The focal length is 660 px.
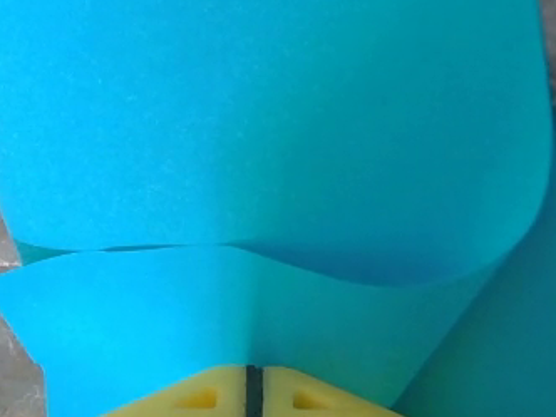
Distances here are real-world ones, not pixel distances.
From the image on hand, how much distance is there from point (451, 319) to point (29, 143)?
70 millimetres

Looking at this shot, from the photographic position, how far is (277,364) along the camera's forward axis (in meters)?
0.09

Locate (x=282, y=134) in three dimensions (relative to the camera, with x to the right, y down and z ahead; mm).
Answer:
(0, -9, 78)

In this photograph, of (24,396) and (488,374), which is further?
(24,396)

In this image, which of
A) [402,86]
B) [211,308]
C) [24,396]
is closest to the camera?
[402,86]

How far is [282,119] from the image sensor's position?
0.252 ft

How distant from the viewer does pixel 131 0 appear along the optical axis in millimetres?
81

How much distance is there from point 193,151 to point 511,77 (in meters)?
0.04

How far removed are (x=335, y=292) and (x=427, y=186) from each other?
0.065 feet

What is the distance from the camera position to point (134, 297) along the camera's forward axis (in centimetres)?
10.4

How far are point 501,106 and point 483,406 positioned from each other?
36mm

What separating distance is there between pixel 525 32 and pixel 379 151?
0.066 ft

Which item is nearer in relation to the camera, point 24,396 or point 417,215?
point 417,215

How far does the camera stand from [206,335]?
0.323 feet

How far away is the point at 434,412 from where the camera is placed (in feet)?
0.27

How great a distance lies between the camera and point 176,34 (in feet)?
0.26

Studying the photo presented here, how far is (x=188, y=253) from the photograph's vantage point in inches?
3.69

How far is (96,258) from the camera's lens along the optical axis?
10.5 centimetres

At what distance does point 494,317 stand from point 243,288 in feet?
0.11

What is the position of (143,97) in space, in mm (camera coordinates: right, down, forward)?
(-18, -15, 87)

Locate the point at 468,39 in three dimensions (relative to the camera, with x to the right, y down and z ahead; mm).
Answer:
(18, -16, 62)

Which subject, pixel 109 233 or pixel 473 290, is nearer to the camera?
pixel 473 290

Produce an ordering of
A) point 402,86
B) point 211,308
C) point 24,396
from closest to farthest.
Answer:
point 402,86, point 211,308, point 24,396
